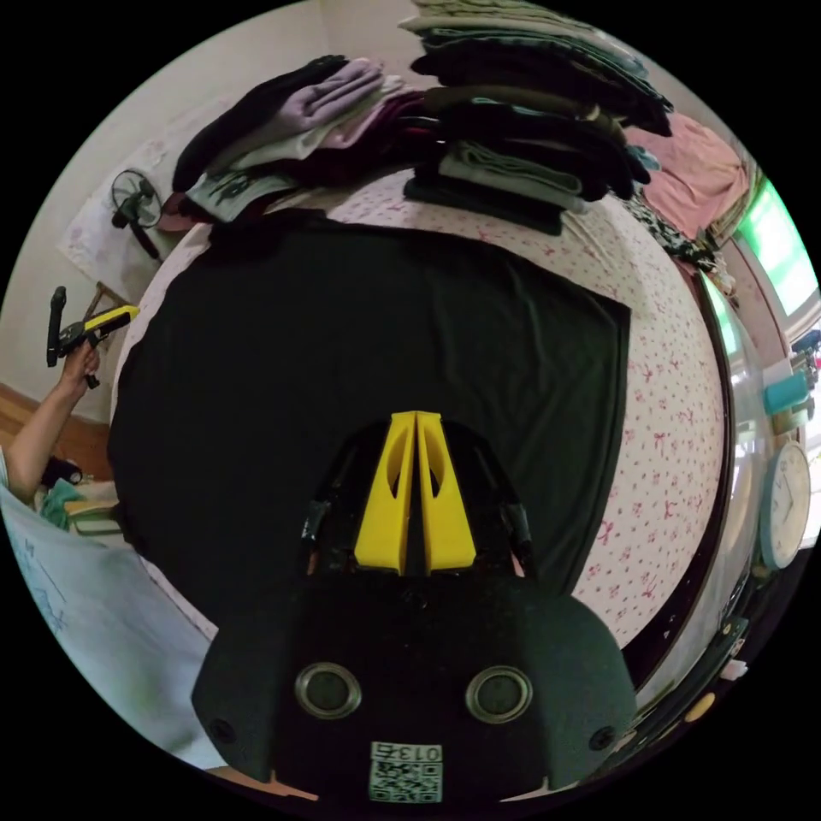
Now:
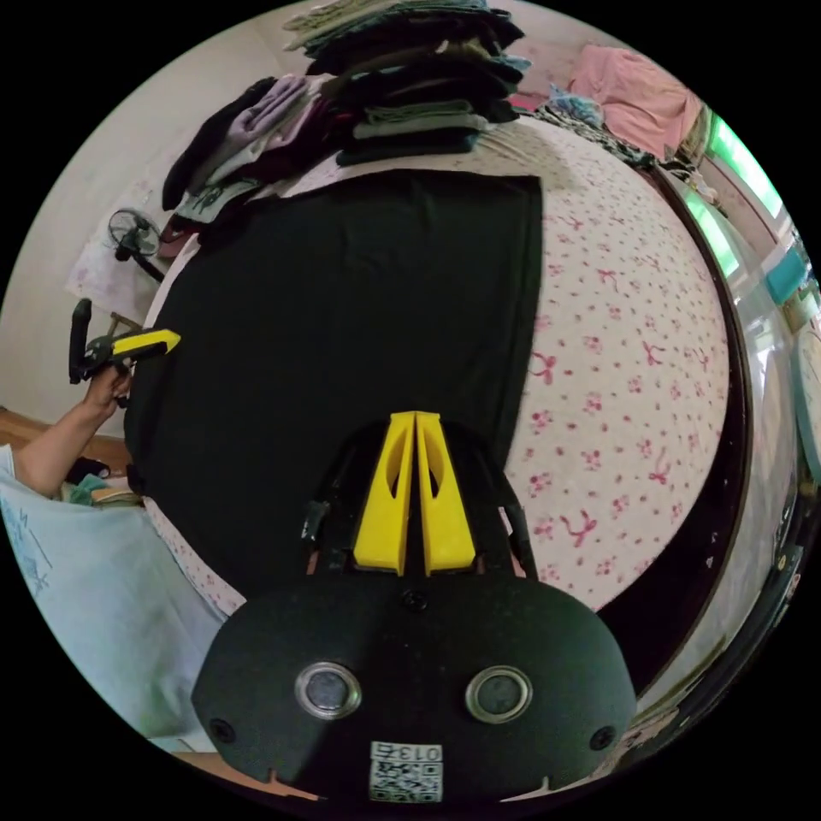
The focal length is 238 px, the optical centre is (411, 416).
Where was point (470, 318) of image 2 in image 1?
[565, 489]
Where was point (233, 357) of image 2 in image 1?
[280, 462]
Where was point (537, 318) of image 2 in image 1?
[609, 488]
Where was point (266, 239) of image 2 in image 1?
[313, 280]
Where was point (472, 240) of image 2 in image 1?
[575, 390]
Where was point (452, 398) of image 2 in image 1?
[541, 562]
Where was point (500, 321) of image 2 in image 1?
[586, 493]
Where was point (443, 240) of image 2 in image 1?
[550, 383]
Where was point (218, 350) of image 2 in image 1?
[251, 438]
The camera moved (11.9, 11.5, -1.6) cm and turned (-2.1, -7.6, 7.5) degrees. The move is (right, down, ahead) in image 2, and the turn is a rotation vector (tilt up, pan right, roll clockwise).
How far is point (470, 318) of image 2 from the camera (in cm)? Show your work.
Match in image 1: (565, 489)
Lens distortion: too large to triangulate
Estimated depth ~ 17.7 cm
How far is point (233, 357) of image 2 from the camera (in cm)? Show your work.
Match in image 1: (280, 462)
Lens distortion: too large to triangulate
Estimated depth ~ 22.7 cm
